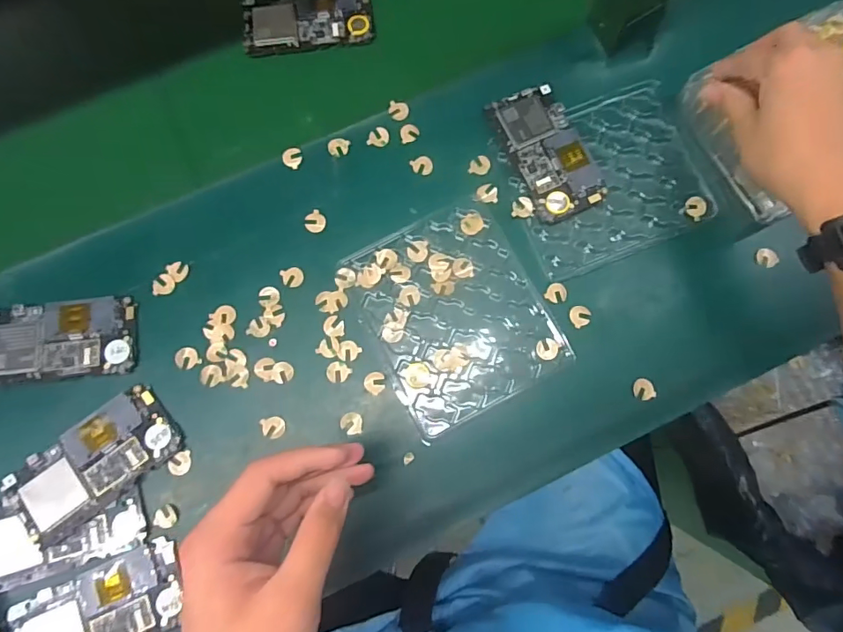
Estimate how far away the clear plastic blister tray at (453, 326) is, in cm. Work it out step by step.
Opposite edges: (402, 230), (501, 403)
True size ≈ 17.0 cm
Size in pixels = sqrt((501 - 402)^2 + (403 - 230)^2) = 199 px
Focal length ≈ 490 px
Distance from the camera = focal length * true size / size in pixels = 490 * 17.0 / 199 = 41.9 cm
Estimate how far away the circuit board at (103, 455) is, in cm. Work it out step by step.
Opposite edges: (23, 516), (168, 412)
True size ≈ 14.1 cm
Size in pixels = sqrt((168 - 23)^2 + (516 - 412)^2) = 178 px
Distance from the camera = focal length * true size / size in pixels = 490 * 14.1 / 178 = 38.8 cm
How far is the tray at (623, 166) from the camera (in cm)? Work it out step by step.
Opposite edges: (541, 86), (614, 261)
True size ≈ 17.0 cm
Size in pixels = sqrt((614 - 541)^2 + (261 - 86)^2) = 190 px
Distance from the camera = focal length * true size / size in pixels = 490 * 17.0 / 190 = 43.8 cm
